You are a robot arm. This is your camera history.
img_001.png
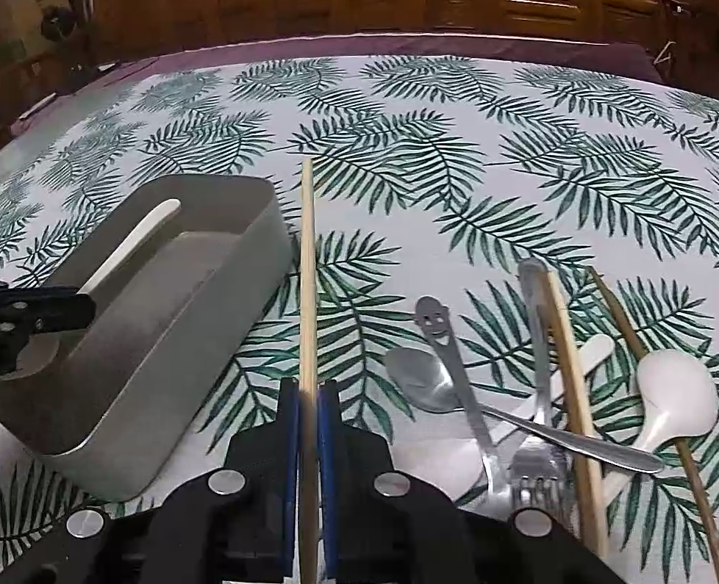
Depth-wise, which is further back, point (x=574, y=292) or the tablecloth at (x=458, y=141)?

The tablecloth at (x=458, y=141).

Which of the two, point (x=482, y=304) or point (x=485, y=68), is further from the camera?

Point (x=485, y=68).

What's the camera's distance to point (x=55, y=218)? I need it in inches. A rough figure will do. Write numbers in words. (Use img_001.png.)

Sixteen inches.

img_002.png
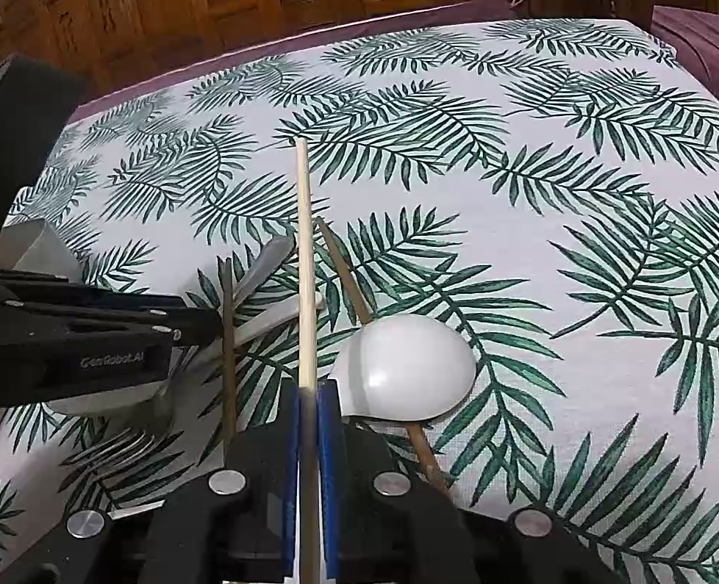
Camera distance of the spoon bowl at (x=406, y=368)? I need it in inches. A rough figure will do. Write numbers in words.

Seven inches.

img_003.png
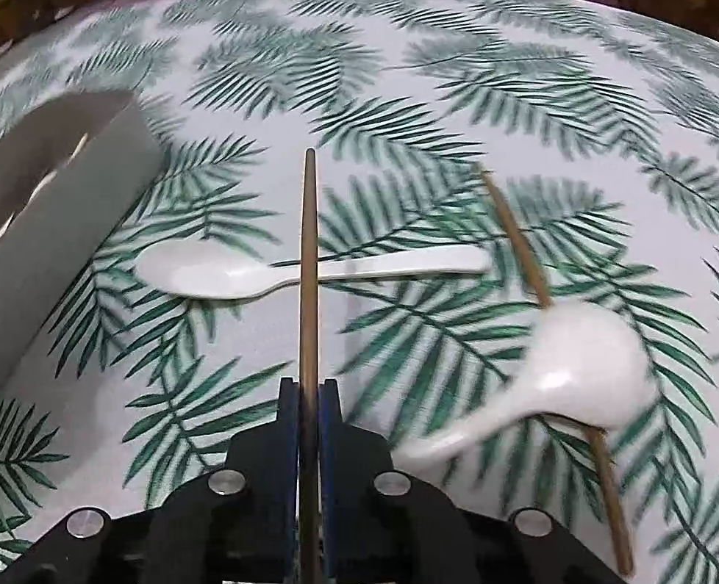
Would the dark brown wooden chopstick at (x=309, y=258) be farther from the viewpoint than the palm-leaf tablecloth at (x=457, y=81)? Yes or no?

No.

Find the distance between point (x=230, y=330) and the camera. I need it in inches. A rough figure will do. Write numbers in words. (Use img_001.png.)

Nine inches.

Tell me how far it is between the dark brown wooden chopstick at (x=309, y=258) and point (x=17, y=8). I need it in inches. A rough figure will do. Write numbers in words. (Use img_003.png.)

Eighty-one inches.

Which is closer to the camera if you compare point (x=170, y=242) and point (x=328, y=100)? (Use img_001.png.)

Point (x=170, y=242).

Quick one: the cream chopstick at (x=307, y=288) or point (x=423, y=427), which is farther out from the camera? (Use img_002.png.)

Point (x=423, y=427).

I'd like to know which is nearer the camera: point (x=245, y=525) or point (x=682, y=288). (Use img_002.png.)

Point (x=245, y=525).

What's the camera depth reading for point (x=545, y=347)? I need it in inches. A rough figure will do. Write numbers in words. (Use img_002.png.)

Seven inches.

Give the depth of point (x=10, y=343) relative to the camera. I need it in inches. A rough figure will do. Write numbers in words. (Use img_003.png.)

Seven inches.

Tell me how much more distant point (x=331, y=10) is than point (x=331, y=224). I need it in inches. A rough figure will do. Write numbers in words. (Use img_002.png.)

Thirty-one inches.

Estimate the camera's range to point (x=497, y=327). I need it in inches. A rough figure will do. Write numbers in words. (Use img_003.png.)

Seven inches.

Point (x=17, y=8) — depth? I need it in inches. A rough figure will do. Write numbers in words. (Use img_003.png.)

Forty-six inches.

